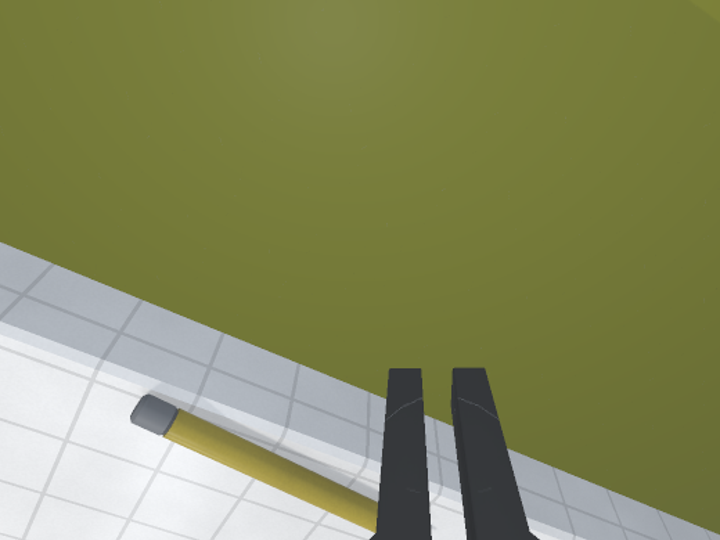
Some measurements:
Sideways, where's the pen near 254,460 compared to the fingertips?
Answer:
5.0 centimetres to the left
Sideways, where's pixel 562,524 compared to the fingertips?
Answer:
4.6 centimetres to the right
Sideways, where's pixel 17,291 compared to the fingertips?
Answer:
11.3 centimetres to the left
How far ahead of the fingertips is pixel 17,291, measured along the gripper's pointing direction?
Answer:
1.5 centimetres
